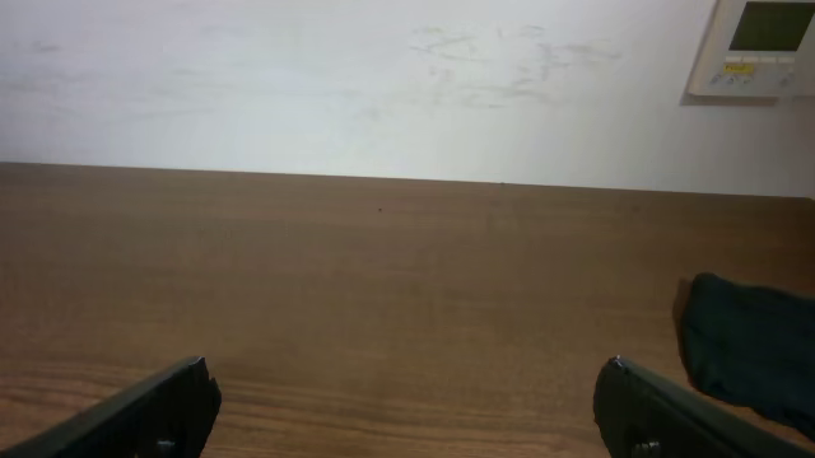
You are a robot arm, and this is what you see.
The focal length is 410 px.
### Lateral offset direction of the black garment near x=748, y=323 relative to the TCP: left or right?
right

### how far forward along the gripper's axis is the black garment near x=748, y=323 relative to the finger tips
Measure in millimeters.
213

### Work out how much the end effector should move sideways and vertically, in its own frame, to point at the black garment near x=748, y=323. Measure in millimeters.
right 291, down 148

